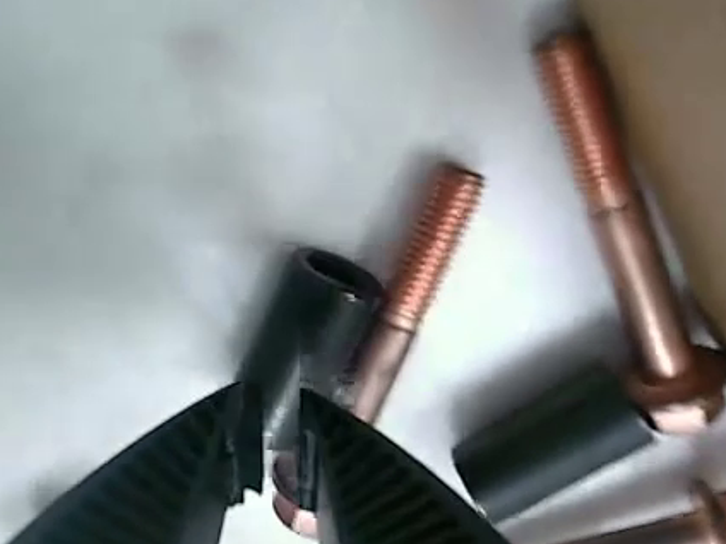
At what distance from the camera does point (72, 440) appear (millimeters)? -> about 148 mm
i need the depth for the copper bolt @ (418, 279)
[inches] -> about 5.3 in
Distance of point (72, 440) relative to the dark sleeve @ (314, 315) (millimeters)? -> about 59 mm
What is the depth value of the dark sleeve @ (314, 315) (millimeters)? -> about 129 mm
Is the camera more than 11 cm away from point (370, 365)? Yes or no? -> yes
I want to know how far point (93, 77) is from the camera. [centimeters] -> about 12.4 cm
